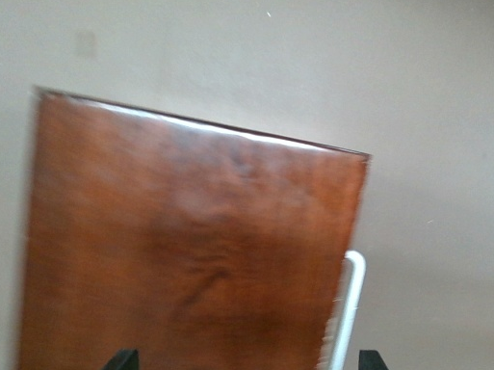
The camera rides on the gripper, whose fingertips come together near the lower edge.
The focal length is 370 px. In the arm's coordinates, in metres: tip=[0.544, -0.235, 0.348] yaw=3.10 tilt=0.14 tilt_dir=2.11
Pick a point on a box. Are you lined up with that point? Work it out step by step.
Box: pixel (185, 284)
Going straight down, the gripper lands at: (247, 263)
Offset right in the picture ≈ -0.051 m
Offset up in the picture ≈ -0.016 m
Picture right, in the arm's axes = (cos(yaw), sin(yaw)) = (cos(3.10), sin(3.10)) = (-0.999, 0.042)
Picture up, in the arm's axes = (-sin(yaw), cos(yaw)) = (-0.042, -0.999)
Move = offset right × picture right + offset up × picture up = -0.051 × (-0.999, 0.042) + (-0.016) × (-0.042, -0.999) = (0.052, 0.014) m
New position = tip + move = (0.544, -0.235) + (0.052, 0.014) = (0.596, -0.221) m
Distance to move = √(0.052² + 0.014²) = 0.054 m
Lined up (within 0.02 m)? 0.054 ≥ 0.02, so no
